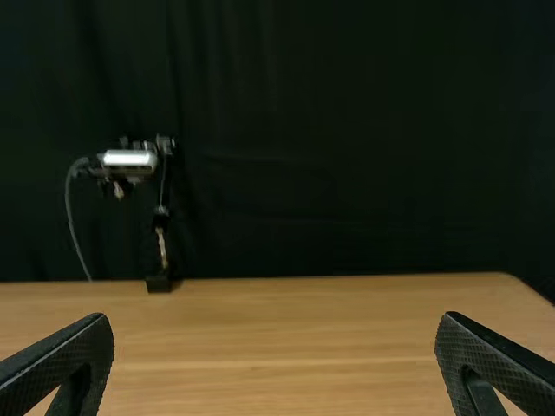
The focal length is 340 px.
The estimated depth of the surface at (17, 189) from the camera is 71.5 centimeters.
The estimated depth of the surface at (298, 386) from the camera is 43.0 centimeters.
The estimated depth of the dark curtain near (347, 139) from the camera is 68.6 centimeters.
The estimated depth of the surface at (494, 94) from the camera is 64.9 centimeters.
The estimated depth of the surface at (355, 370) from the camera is 45.2 centimeters.
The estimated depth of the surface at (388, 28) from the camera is 62.3 centimeters.
